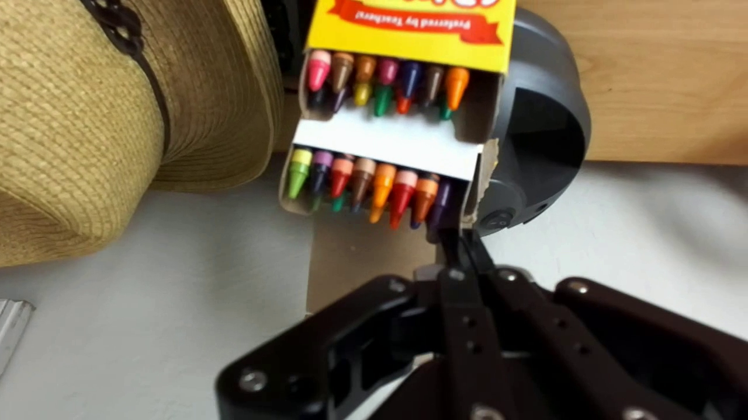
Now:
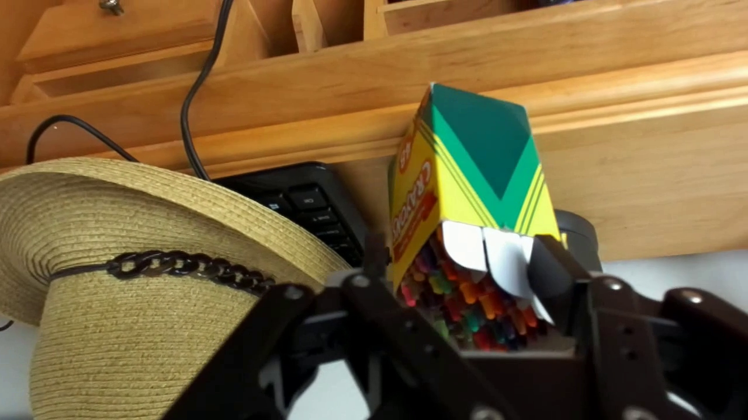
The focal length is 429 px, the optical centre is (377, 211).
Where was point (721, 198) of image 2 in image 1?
[723, 52]
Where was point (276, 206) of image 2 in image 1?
out of view
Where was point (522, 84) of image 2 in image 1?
out of view
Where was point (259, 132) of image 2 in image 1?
out of view
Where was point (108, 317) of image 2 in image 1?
out of view
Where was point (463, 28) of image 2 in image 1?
out of view
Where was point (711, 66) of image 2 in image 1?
out of view
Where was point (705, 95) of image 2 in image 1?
out of view
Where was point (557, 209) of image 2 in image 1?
[551, 24]
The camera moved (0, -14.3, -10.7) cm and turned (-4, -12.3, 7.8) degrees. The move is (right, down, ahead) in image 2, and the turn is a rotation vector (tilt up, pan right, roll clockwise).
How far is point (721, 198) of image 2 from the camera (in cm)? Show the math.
Same point in image 1: (723, 52)
Lens distortion: small
Without the rotation = (723, 52) rotated by (4, 12.3, -7.8) degrees = (892, -93)
Parallax in y = -93 − 198 = -291 px
Pixels from centre = -93 − 211 = -304 px
Depth = (focal length × move down − pixels from centre × move ahead) ÷ parallax = (429 × (-14.3) − (-304) × (-10.7)) ÷ (-291) = (-6134.7 − 3252.8) ÷ (-291) = -9387.5 ÷ (-291) = 32.3 cm
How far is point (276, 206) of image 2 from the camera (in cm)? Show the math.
Same point in image 1: out of view, so can't triangulate
Depth by eye ≈ 27.2 cm
